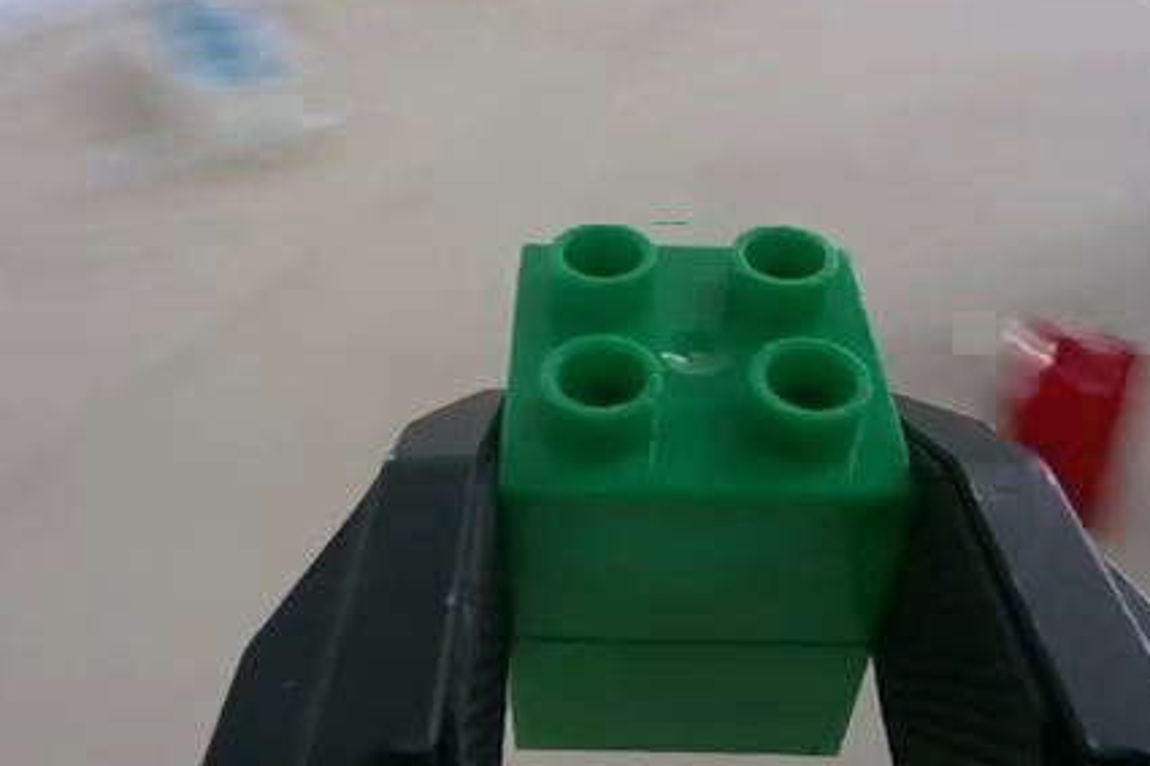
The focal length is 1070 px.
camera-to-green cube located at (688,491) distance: 78 mm.
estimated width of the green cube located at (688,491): 30 mm.
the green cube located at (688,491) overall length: 47 mm.
